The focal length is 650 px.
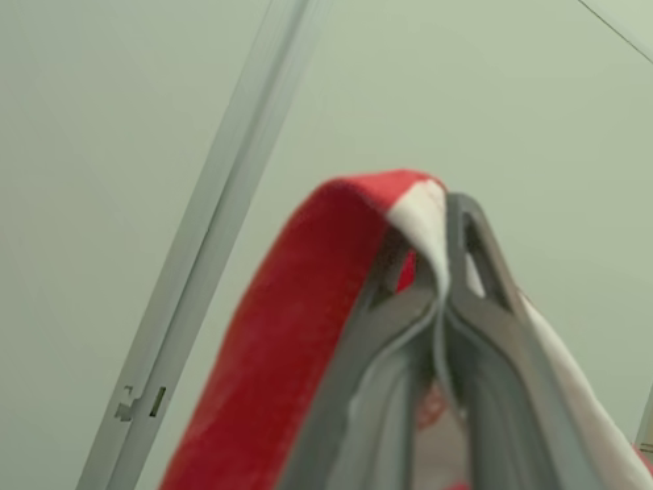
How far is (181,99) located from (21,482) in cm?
41.5

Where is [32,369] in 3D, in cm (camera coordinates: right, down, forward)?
(-28.4, 12.0, 68.4)

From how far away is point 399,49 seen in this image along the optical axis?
32.52 inches

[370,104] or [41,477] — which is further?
[370,104]

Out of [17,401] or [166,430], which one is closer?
[17,401]

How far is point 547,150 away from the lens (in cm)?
98.6

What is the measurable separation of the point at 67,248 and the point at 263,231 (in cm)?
20.7

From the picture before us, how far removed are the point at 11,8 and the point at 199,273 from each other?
0.322 m

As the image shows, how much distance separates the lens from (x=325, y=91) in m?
0.786

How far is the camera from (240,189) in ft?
2.463

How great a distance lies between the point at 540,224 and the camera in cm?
100.6

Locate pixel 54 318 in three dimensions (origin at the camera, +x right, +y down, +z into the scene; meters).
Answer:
(-0.265, 0.070, 0.684)

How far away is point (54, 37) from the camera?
0.631m

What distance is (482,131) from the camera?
91.6 cm

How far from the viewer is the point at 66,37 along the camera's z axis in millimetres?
635

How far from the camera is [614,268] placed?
1118mm

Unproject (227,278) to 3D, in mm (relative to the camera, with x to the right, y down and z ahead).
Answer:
(-110, 37, 763)

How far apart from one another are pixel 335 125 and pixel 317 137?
28 millimetres

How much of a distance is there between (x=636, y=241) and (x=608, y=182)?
14.7cm

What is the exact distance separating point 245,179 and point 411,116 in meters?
0.248
